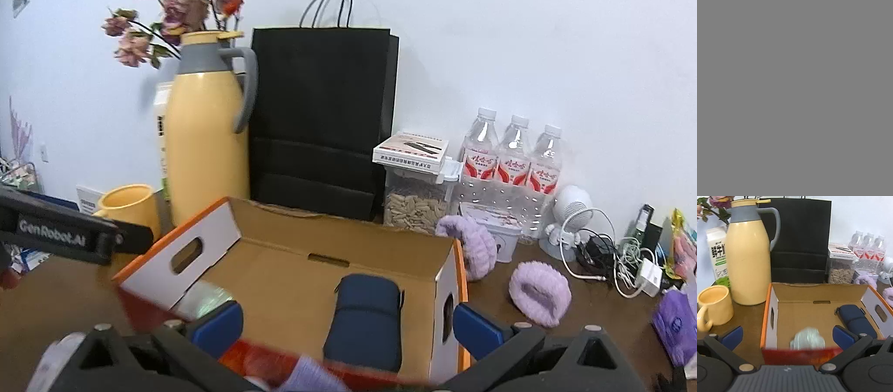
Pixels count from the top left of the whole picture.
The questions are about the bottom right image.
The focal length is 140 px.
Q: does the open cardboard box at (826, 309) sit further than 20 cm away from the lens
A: yes
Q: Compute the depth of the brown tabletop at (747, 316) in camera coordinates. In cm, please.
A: about 38.6 cm
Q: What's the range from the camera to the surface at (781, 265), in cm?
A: about 52.8 cm
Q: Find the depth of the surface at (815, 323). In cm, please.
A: about 38.1 cm
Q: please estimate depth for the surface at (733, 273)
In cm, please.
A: about 37.6 cm
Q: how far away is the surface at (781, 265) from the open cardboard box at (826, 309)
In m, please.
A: about 0.237 m
